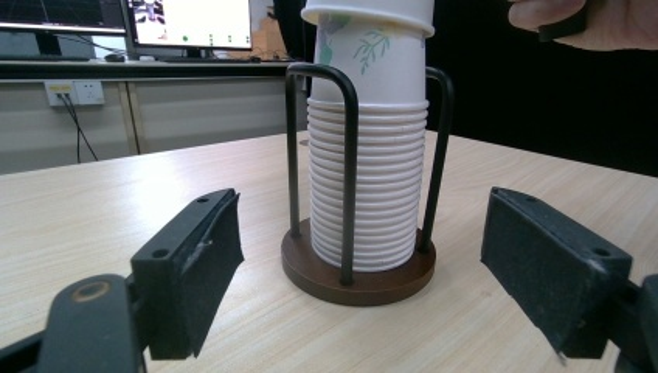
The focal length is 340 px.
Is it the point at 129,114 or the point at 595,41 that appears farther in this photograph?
the point at 129,114

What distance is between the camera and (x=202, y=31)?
5.726ft

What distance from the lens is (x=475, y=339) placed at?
17.5 centimetres

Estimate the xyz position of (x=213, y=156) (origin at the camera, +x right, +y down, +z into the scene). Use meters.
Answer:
(-0.163, -0.043, 0.474)

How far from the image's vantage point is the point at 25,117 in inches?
46.52

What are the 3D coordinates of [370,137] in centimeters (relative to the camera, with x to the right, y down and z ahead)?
(2.2, -2.6, 17.8)

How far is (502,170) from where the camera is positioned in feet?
1.443

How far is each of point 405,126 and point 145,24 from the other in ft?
6.132

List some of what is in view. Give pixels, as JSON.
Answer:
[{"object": "wire holder", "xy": [357, 277]}]

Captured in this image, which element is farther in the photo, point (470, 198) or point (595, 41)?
point (470, 198)

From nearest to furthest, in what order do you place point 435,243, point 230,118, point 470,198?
point 435,243 → point 470,198 → point 230,118

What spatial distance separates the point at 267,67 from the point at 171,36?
0.514 metres

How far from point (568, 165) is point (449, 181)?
201mm

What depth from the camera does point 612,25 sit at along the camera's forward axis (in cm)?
19.0

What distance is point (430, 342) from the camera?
172mm

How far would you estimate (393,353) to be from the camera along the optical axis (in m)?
0.166

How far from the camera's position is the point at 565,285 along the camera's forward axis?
0.221ft
